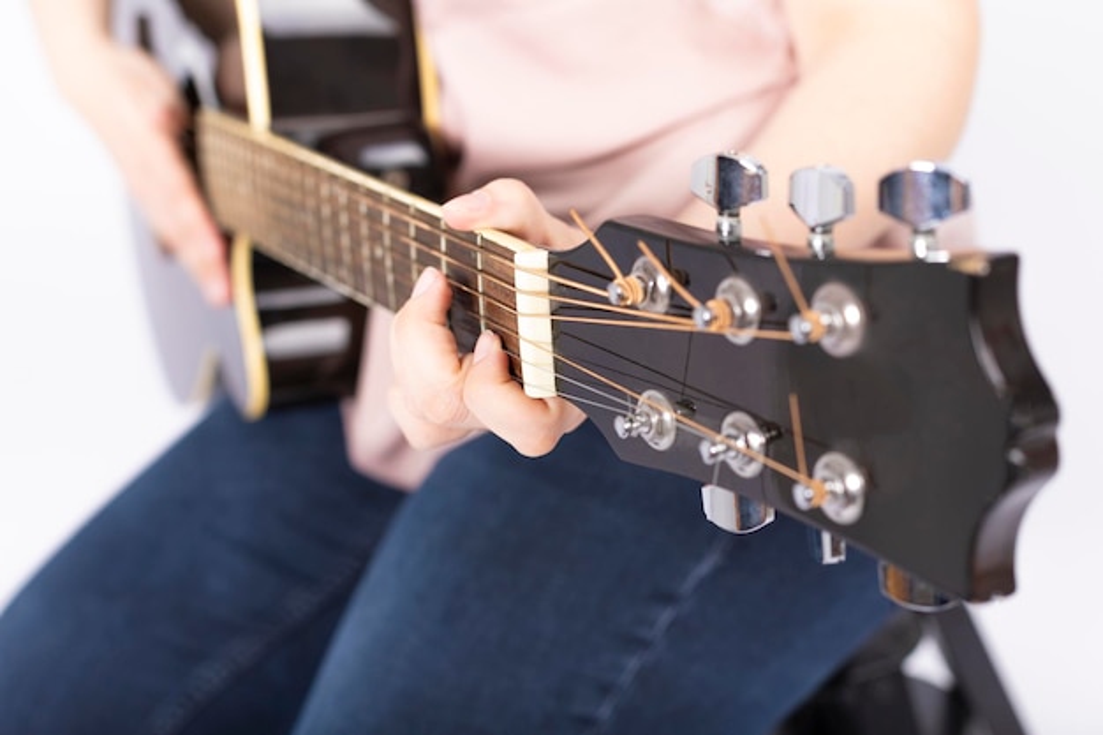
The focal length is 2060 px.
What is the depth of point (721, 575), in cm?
88.4
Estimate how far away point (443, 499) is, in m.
0.938
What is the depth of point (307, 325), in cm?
112.6
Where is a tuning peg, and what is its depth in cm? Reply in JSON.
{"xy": [924, 203], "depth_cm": 59.1}
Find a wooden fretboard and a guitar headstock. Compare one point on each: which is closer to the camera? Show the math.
Wooden fretboard: at (372, 237), depth ~ 84.3 cm
Guitar headstock: at (818, 378), depth ~ 62.6 cm
Depths: 62.6 < 84.3
Answer: guitar headstock
